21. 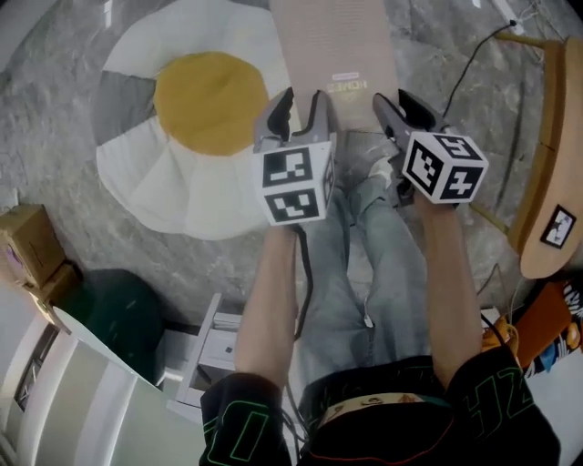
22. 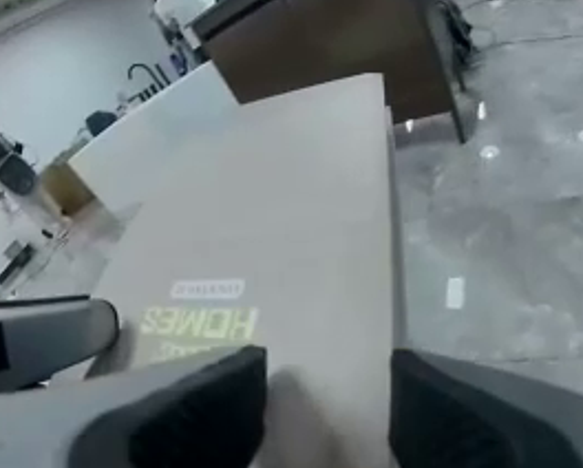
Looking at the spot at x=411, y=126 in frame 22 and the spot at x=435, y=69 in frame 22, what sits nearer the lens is the spot at x=435, y=69 in frame 22.
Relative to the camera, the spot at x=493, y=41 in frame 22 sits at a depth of 1.40 m.
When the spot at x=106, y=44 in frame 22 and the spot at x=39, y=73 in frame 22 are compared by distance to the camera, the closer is the spot at x=39, y=73 in frame 22.
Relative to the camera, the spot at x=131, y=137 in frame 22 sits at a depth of 1.86 m.
